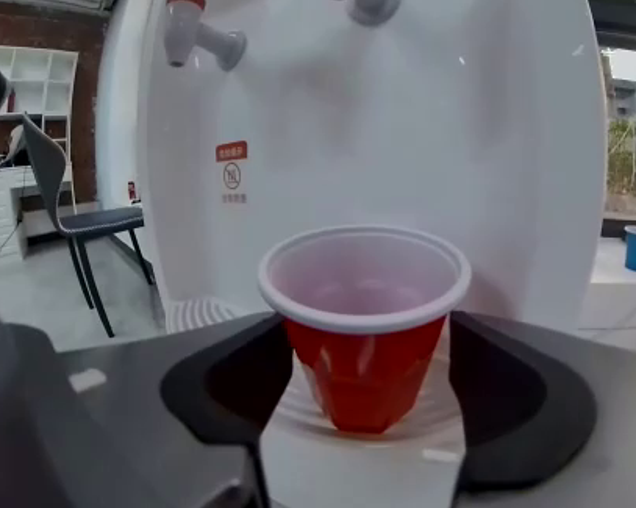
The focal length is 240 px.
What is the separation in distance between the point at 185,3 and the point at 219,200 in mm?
130

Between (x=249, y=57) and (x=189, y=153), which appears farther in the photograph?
(x=189, y=153)

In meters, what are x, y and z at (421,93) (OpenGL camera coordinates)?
(0.043, 0.069, -0.080)

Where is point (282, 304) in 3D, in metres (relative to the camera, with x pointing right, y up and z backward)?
(-0.011, -0.015, -0.072)

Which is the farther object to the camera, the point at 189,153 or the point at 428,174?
the point at 189,153

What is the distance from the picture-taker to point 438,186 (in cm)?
9.0

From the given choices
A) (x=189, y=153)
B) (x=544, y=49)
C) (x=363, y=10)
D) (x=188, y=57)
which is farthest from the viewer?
(x=189, y=153)

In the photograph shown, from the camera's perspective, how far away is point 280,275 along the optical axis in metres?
0.090

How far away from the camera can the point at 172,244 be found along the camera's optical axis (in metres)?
0.194

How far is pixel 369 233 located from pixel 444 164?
0.148 feet

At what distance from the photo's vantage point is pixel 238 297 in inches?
7.50

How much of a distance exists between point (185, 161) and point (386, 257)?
0.178 meters

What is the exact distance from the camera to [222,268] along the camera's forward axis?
0.624 feet

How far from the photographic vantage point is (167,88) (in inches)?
5.94

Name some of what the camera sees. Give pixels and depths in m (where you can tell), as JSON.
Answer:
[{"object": "cup", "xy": [366, 322]}, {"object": "red-handled tap", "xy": [188, 22], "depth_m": 0.089}]

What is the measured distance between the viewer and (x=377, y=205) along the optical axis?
10.8 centimetres

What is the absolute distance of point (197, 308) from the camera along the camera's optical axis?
0.202m
